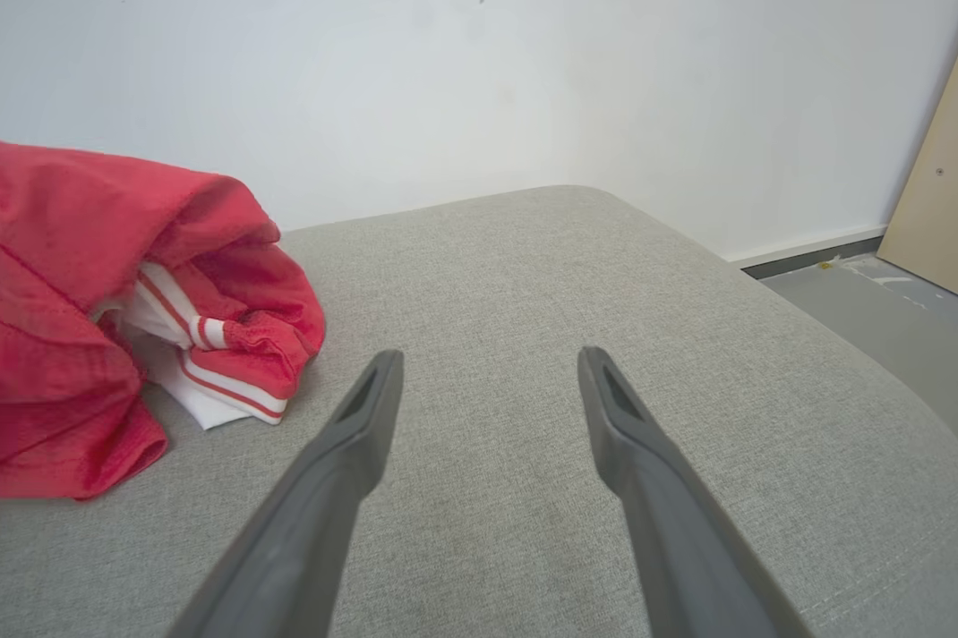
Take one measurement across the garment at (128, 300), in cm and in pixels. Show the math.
Physical size ≈ 15.9 cm
Edge pixels: (128, 157), (128, 478)
Size in pixels = 478 - 157 = 321 px
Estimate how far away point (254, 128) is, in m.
0.559
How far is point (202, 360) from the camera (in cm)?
23.0
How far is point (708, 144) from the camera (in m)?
0.756
